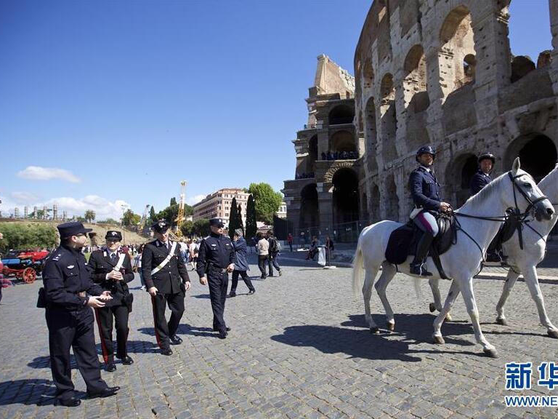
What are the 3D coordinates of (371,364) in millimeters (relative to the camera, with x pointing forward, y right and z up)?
(4037, 1145, -1901)

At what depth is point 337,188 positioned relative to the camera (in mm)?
39855

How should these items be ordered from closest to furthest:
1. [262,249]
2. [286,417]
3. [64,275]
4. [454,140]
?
[286,417]
[64,275]
[262,249]
[454,140]

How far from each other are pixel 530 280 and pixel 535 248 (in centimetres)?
48

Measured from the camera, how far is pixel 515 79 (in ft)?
65.2

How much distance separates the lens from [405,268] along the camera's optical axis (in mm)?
5003

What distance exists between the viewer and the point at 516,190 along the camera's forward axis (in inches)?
176

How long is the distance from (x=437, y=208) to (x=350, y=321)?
8.92 ft

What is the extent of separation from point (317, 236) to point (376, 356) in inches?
1017

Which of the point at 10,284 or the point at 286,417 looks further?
the point at 10,284

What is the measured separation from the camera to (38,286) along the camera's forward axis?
17899 millimetres

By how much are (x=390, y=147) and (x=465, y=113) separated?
7.58m

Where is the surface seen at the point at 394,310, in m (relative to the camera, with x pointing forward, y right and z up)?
(6.73, 2.38, -2.07)

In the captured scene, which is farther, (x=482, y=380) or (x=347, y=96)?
(x=347, y=96)

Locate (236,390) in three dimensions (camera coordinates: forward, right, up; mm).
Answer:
(3644, -459, -1980)

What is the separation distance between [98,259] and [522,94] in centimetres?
1741

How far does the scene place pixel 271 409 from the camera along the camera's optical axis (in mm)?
3184

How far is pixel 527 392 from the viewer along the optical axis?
310 centimetres

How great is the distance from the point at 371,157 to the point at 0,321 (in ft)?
85.2

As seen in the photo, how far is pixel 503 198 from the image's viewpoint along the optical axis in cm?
454

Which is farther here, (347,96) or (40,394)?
(347,96)

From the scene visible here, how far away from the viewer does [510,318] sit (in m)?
5.43

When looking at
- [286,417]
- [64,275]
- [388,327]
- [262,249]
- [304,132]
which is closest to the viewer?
[286,417]
